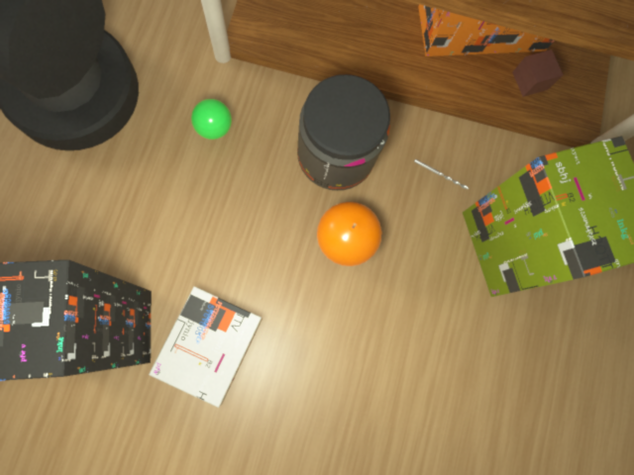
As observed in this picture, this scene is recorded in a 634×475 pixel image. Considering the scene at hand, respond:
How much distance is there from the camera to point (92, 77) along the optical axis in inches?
18.27

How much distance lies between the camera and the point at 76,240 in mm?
483

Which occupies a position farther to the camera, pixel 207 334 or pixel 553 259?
pixel 207 334

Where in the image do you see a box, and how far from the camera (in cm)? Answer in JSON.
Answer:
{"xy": [557, 219], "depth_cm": 35.6}

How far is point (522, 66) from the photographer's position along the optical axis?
1.692 feet

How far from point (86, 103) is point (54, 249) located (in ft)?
0.475

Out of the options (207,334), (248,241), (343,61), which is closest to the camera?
(207,334)

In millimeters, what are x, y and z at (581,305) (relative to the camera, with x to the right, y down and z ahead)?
(268, 69, 502)

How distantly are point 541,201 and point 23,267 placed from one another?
0.352m

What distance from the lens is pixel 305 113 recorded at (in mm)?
421

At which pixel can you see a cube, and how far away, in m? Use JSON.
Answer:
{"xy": [537, 72], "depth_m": 0.503}

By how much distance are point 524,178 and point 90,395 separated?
422 mm

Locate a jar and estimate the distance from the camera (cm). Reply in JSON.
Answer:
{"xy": [342, 132], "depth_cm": 42.0}

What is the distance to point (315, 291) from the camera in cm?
48.8

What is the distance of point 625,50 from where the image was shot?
0.381 metres

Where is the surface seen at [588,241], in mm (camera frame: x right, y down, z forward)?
(191, 3, 348)

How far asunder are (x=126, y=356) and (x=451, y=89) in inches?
16.14

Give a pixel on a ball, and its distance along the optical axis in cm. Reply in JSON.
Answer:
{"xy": [211, 119], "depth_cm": 47.8}

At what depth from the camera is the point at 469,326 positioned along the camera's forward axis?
19.32 inches

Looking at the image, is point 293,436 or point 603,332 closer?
point 293,436

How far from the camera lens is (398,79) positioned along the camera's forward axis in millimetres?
525
